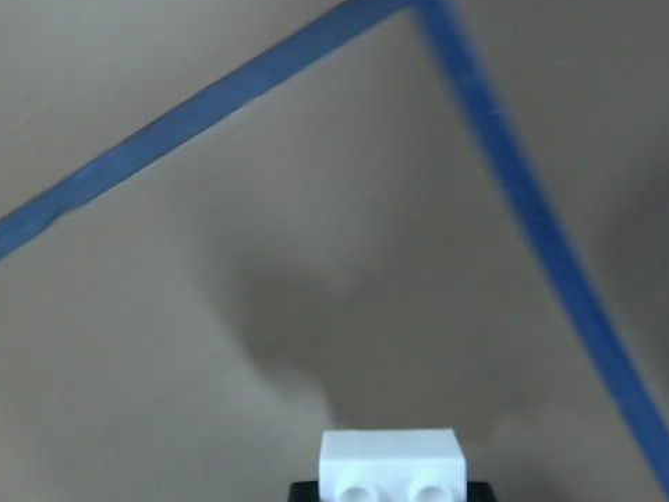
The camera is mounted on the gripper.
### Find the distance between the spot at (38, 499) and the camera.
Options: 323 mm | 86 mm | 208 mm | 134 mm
208 mm

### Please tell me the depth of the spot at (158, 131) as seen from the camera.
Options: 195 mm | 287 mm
195 mm

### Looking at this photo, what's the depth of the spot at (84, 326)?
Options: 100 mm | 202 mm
202 mm

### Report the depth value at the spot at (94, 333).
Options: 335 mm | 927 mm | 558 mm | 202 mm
202 mm

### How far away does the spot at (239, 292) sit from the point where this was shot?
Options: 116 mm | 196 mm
196 mm

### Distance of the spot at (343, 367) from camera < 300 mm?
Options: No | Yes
Yes

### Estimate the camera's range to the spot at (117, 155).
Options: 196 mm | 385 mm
196 mm

